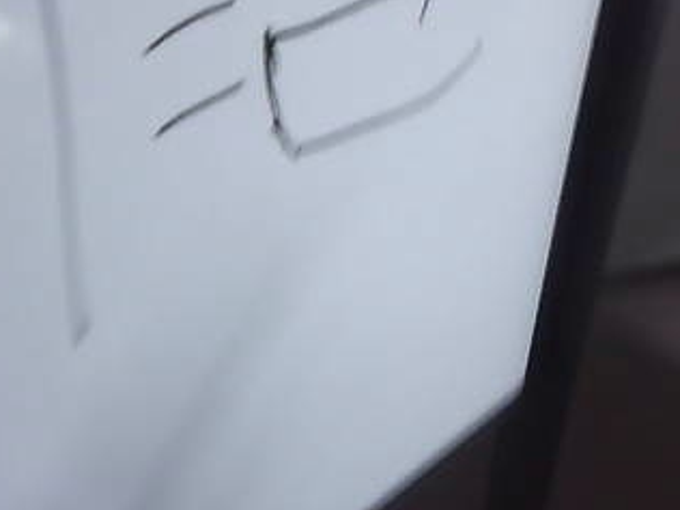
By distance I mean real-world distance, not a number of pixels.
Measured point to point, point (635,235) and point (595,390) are 28.1cm apart.
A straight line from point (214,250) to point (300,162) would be 4.3cm long.
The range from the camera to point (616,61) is 45.7cm.
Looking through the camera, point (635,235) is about 162.0cm away.
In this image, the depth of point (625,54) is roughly 45.4cm.
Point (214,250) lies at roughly 33.5cm from the camera.
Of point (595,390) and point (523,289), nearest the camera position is point (523,289).
